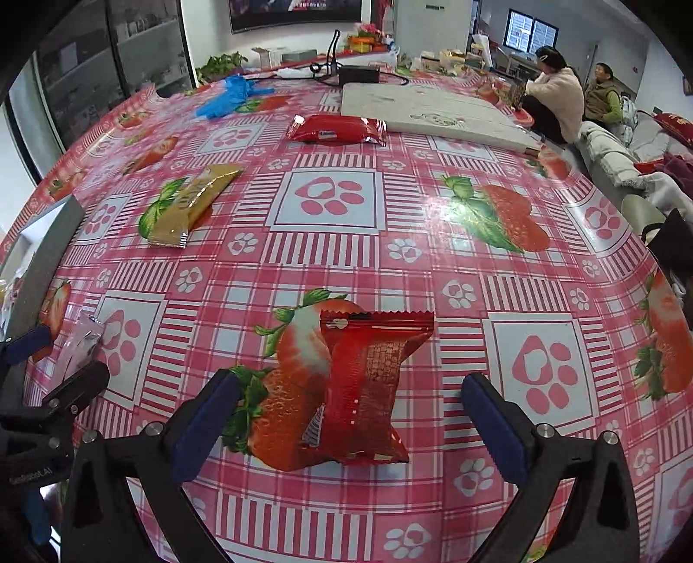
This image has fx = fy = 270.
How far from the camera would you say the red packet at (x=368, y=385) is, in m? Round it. About 0.08 m
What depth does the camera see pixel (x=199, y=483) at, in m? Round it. About 0.08 m
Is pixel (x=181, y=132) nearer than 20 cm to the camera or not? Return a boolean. False
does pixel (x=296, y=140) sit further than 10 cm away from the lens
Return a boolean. True
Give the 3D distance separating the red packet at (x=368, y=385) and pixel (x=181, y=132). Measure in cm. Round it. About 40 cm
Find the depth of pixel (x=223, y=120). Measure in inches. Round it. About 11 in
